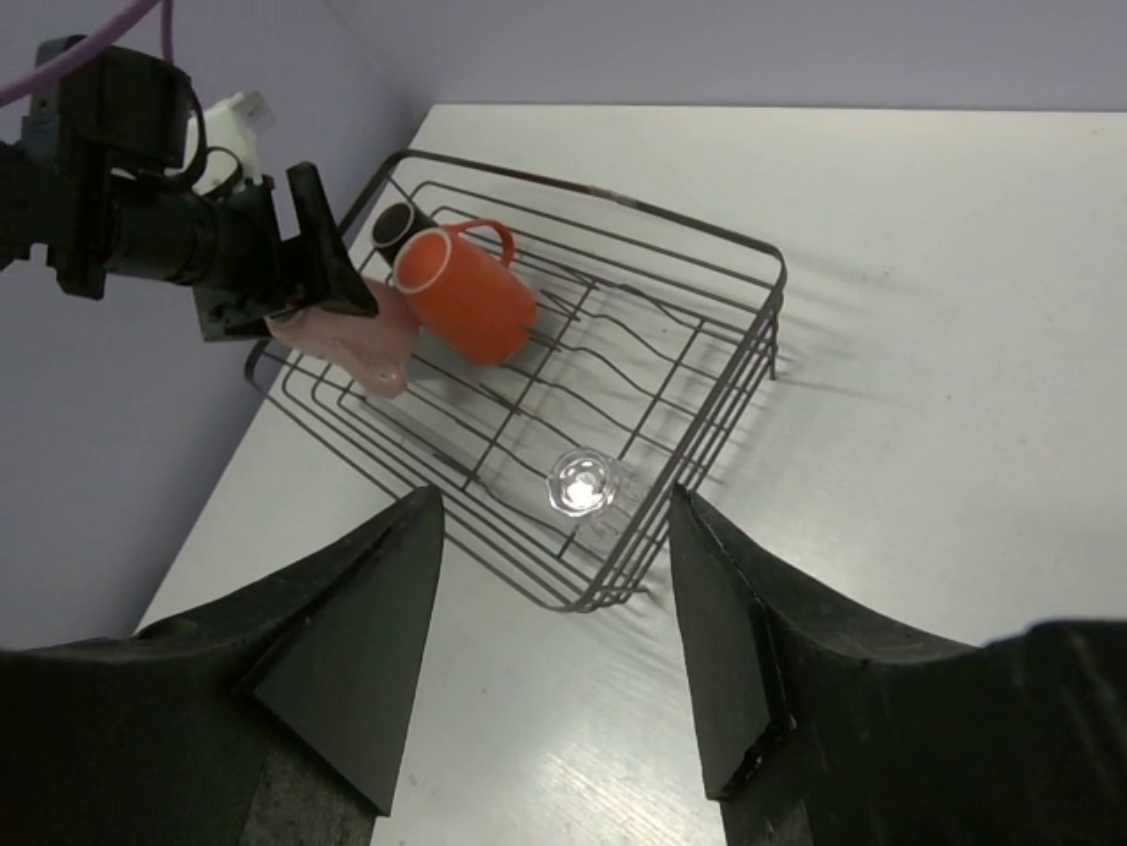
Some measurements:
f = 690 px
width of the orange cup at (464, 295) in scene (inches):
3.5
